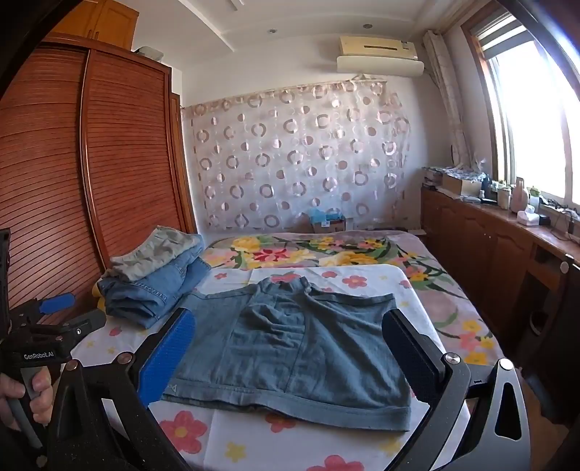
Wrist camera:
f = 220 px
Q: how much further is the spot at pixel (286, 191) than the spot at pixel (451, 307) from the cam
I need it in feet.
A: 5.1 feet, approximately.
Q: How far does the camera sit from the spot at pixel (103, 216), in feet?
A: Maybe 2.6 feet.
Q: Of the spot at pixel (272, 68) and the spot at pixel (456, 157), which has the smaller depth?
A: The spot at pixel (456, 157) sits closer.
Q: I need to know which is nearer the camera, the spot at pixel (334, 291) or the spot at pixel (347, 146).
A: The spot at pixel (334, 291) is nearer the lens.
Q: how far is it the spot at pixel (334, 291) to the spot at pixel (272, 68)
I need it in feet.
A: roughly 7.7 feet
